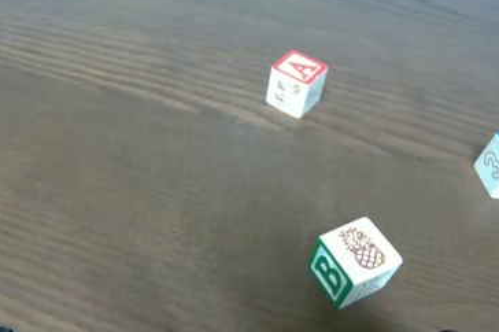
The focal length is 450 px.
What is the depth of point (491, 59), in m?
0.383
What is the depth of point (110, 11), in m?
0.391
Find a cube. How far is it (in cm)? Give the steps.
Location: (355, 262)
Edge pixels: (316, 279), (389, 242)
Span in the image = sqrt((389 - 316)**2 + (279 - 242)**2) = 82 px
Actual span ~ 4.1 cm
Distance from the camera = focal length * actual span / span in the image = 450 * 4.1 / 82 = 22.5 cm
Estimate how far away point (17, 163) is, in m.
0.275
